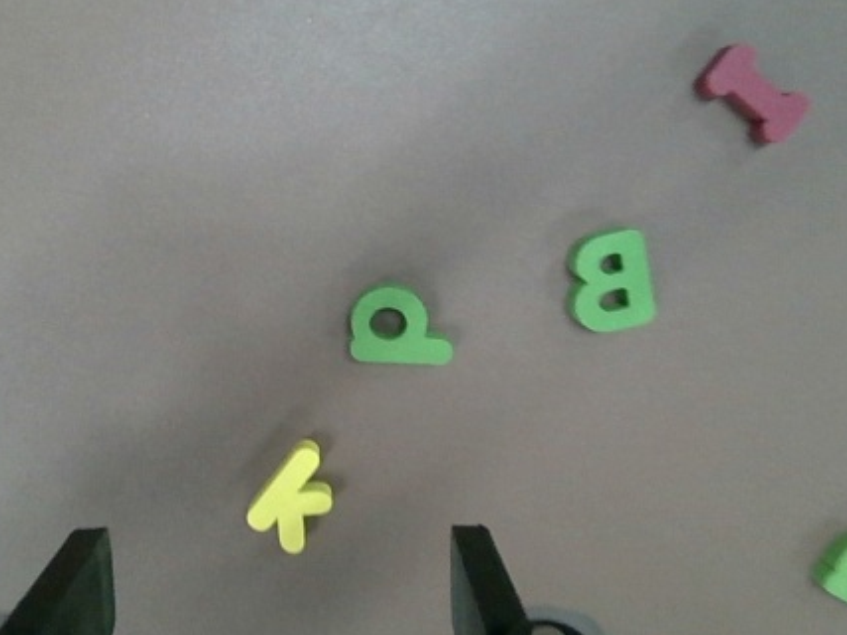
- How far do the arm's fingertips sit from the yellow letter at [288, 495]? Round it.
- 9 cm in a straight line.
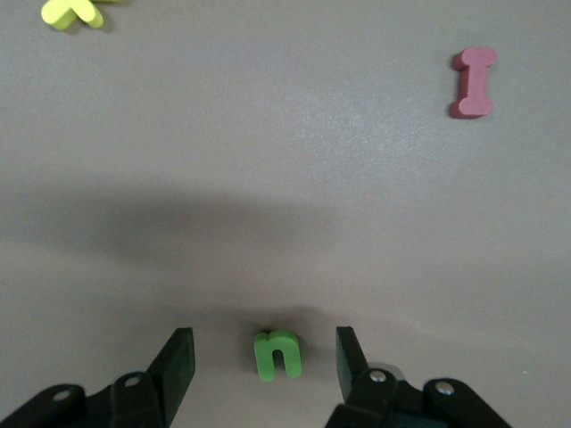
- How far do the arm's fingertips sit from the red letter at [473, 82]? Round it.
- 16 cm in a straight line.
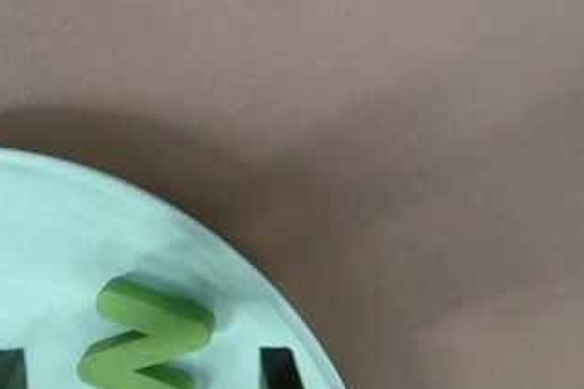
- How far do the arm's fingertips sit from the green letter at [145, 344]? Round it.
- 3 cm in a straight line.
